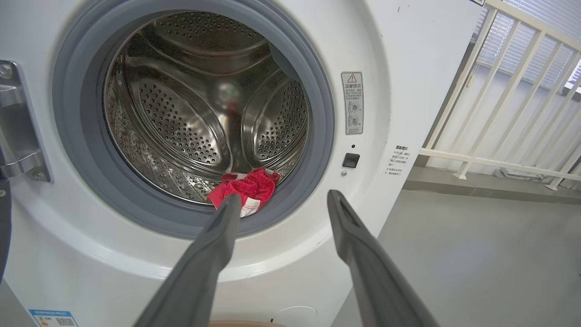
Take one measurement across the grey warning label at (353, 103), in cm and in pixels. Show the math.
True size ≈ 7.7 cm
Endpoints: (351, 72), (356, 133)
Apparent size = √((356 - 351)² + (133 - 72)²) = 61 px
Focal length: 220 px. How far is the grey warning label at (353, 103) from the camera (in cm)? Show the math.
Distance from the camera = focal length · true size / apparent size = 220 · 7.7 / 61 = 27.8 cm
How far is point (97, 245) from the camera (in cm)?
28.7
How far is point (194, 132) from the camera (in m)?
0.551
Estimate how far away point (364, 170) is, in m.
0.311
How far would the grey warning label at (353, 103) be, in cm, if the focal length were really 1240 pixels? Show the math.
Distance from the camera = focal length · true size / apparent size = 1240 · 7.7 / 61 = 156.5 cm
